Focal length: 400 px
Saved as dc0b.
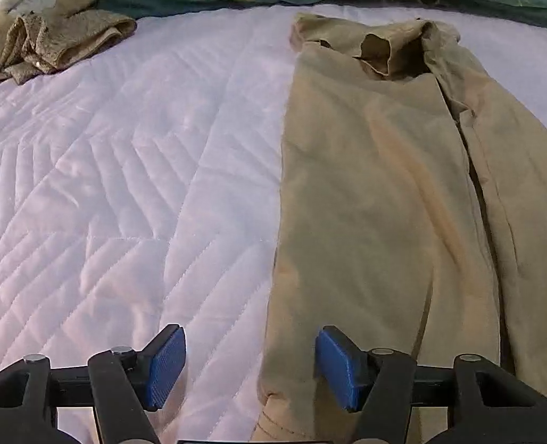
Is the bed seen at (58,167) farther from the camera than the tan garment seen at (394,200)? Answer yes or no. Yes.
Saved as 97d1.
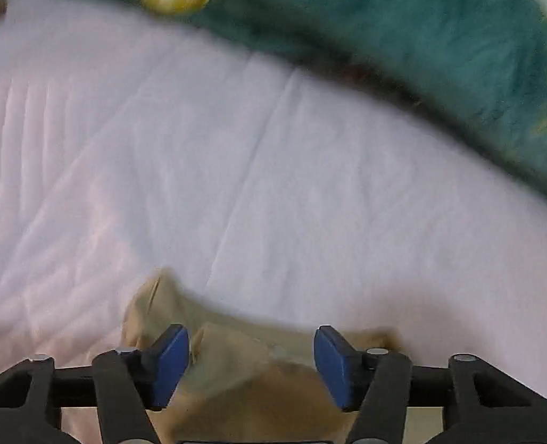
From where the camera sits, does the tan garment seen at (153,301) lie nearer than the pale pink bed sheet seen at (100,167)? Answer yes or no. Yes.
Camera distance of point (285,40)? The distance from the camera to point (285,40) comes out to 46.6 centimeters.
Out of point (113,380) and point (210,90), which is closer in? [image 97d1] Measured from the camera, the closer of point (113,380) and point (210,90) is point (113,380).
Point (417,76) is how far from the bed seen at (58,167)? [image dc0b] Taking depth into account, the bed seen at (58,167) and point (417,76) are 33.3 centimeters apart.
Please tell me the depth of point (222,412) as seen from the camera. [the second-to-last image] Point (222,412) is at a depth of 16.8 centimeters.
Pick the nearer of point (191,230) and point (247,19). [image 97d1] Of point (191,230) and point (247,19), the shallower in depth is point (191,230).
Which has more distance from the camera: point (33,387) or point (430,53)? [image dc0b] Depth comparison of point (430,53) and point (33,387): the farther is point (430,53).
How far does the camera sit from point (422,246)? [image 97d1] The distance from the camera to point (422,246) is 42.0 centimeters.
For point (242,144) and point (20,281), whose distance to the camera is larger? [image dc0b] Between point (20,281) and point (242,144), the one that lies farther from the camera is point (242,144).
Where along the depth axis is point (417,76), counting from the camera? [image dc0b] Relative to the camera, point (417,76) sits at a depth of 34.8 centimeters.
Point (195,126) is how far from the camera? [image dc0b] The distance from the camera to point (195,126) is 33.9 centimeters.
